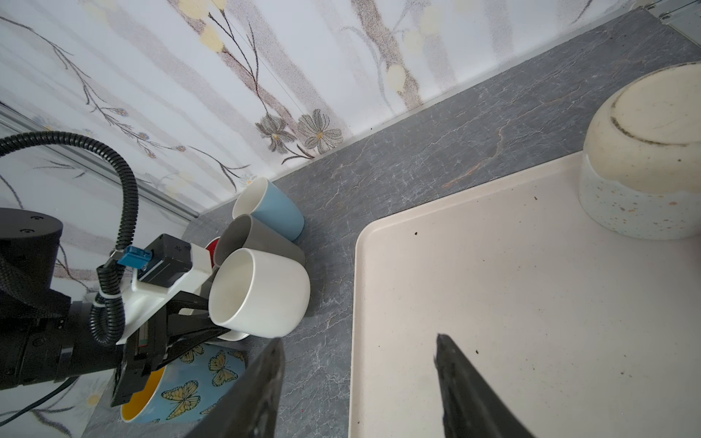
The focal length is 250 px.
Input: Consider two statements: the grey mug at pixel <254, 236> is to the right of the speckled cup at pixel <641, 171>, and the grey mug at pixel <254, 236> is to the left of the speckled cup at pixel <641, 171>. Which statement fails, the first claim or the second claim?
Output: the first claim
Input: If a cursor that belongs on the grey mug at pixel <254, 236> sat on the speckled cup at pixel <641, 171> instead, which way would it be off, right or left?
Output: right
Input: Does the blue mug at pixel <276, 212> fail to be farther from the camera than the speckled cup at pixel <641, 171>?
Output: no
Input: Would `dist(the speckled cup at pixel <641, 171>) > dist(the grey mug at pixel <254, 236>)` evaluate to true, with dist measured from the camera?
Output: no
